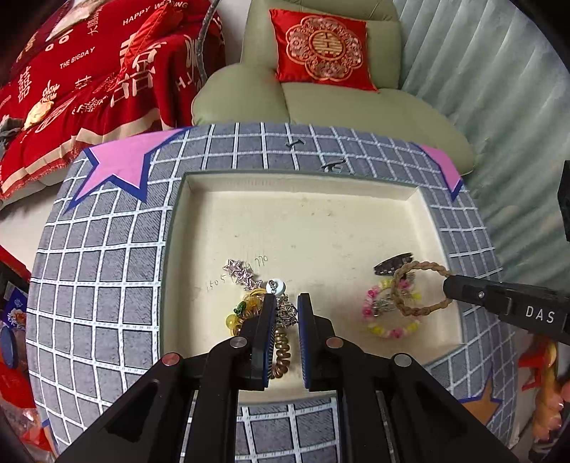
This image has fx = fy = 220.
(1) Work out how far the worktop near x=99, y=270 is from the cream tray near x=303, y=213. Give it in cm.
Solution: 23.7 centimetres.
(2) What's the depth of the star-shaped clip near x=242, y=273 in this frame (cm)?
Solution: 19.5 centimetres.
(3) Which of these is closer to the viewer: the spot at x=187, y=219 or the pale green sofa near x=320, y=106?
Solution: The spot at x=187, y=219.
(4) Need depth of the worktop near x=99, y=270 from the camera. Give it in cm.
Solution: 17.3 centimetres.
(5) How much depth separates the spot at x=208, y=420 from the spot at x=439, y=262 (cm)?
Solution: 17.7 centimetres.
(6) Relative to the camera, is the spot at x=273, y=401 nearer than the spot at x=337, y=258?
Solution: Yes.
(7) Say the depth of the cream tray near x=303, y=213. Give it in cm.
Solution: 23.5 centimetres.
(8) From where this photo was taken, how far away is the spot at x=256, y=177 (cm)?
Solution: 22.1 centimetres.
